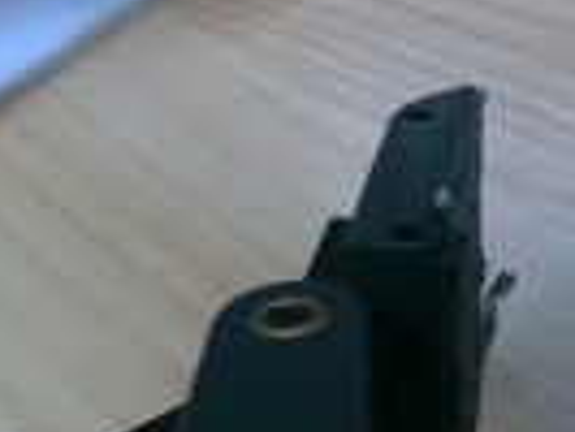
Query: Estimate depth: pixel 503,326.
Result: Depth: 11.7 centimeters.
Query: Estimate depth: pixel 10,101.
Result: Depth: 15.2 centimeters.
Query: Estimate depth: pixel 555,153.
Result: Depth: 12.7 centimeters.
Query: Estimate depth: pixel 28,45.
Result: Depth: 15.5 centimeters.
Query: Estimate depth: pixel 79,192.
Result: Depth: 14.1 centimeters.
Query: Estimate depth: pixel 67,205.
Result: Depth: 14.1 centimeters.
